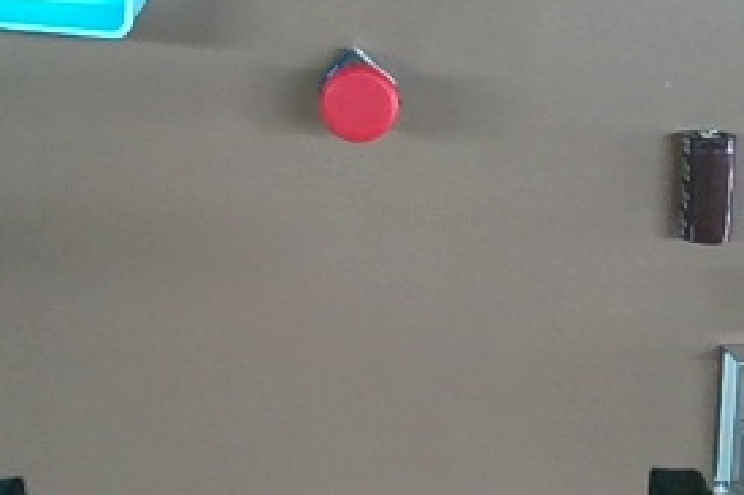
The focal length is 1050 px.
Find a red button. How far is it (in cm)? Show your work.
Pixel: (358, 98)
Opposite edges: (332, 76), (387, 131)
Size in pixels = sqrt((387 - 332)^2 + (131 - 76)^2) = 78 px
True size: about 3.9 cm
Distance = focal length * true size / size in pixels = 1050 * 3.9 / 78 = 52.5 cm
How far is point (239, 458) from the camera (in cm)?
62.2
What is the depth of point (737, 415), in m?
0.62
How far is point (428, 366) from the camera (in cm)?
62.0
